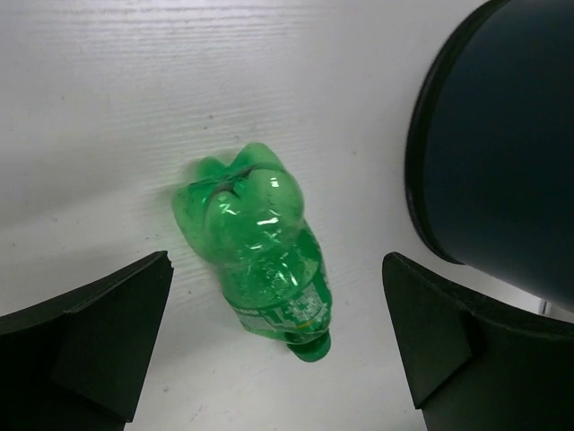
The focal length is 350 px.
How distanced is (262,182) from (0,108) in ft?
0.384

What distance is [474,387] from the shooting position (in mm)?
76

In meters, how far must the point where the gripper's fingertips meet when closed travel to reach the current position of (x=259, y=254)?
0.018

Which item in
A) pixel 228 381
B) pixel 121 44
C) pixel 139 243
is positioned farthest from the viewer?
pixel 228 381

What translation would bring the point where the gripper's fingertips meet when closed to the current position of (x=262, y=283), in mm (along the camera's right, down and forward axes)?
(-8, 15, 26)

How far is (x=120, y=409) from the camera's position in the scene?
0.348ft

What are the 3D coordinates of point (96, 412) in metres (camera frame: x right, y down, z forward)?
(-0.052, 0.052, 0.093)

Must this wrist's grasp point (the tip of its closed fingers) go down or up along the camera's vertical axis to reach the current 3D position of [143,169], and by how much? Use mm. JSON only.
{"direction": "up", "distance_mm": 43}

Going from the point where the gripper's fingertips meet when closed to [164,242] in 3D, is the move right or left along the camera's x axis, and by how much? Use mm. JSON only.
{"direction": "left", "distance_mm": 65}

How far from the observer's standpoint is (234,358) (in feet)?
0.811

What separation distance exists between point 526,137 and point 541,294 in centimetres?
10.9

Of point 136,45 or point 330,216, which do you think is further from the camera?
point 330,216

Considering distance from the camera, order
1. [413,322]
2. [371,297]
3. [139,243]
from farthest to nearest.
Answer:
[371,297], [139,243], [413,322]

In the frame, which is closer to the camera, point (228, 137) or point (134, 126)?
point (134, 126)

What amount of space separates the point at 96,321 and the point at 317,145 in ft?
0.549

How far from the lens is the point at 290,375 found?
27.7 cm

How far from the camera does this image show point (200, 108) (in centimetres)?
18.7

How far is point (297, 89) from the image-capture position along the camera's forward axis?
0.682 feet

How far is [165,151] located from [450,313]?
15.6 centimetres

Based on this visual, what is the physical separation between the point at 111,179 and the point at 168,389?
0.468ft

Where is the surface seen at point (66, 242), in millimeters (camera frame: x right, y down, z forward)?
(-113, 11, 177)

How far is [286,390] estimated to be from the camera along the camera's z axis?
0.918 ft

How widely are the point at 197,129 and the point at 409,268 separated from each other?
0.132m

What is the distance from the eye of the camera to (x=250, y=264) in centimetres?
16.8

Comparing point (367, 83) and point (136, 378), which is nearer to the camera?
point (136, 378)

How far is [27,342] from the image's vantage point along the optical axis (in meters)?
0.070

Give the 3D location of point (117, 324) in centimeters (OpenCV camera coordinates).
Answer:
(-5.2, 3.1, 10.4)
